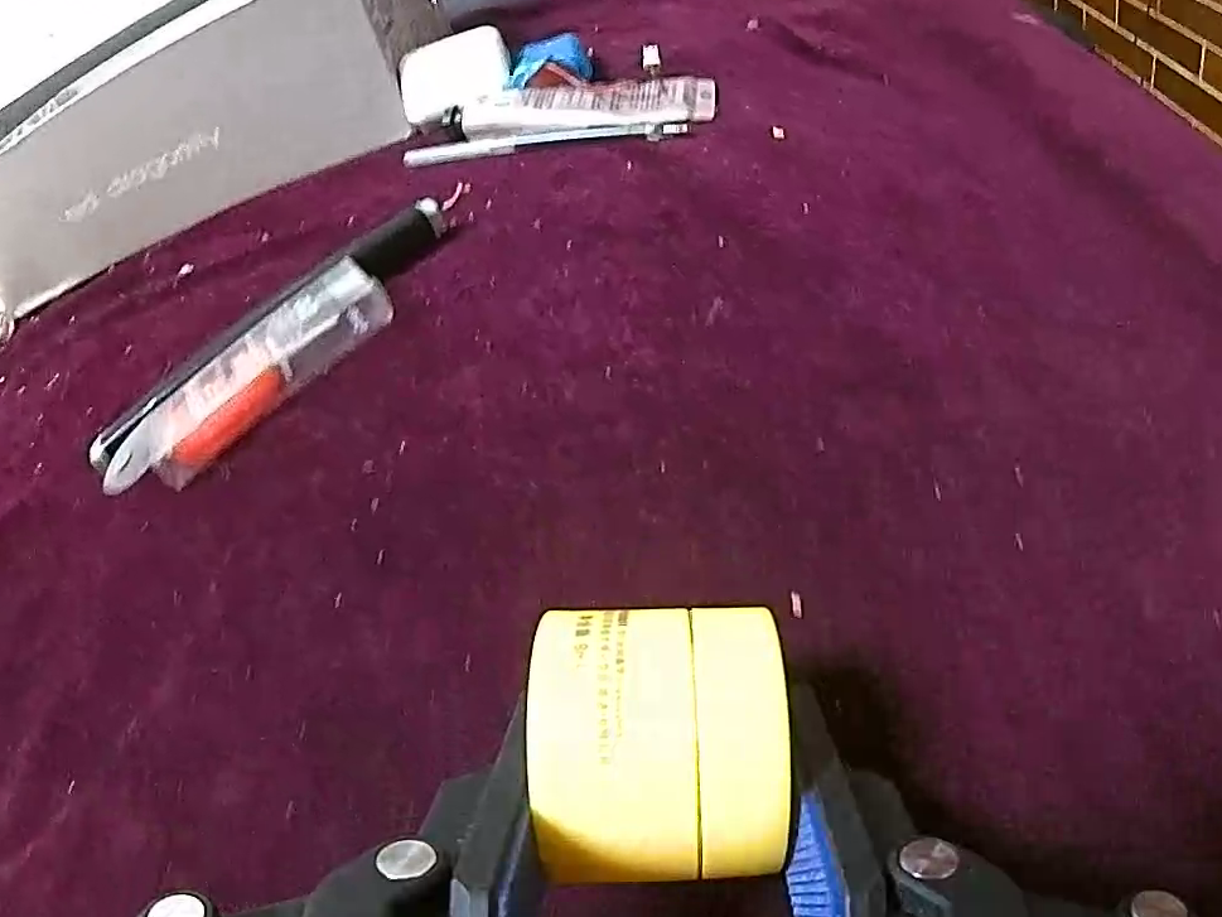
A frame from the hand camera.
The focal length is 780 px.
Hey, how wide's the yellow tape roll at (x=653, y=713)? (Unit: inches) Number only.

1.2

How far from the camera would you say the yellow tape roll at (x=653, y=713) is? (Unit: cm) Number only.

9.3

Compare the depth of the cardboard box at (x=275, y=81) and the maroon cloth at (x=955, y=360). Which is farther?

cardboard box

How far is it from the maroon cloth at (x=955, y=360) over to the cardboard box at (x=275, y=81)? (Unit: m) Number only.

0.307

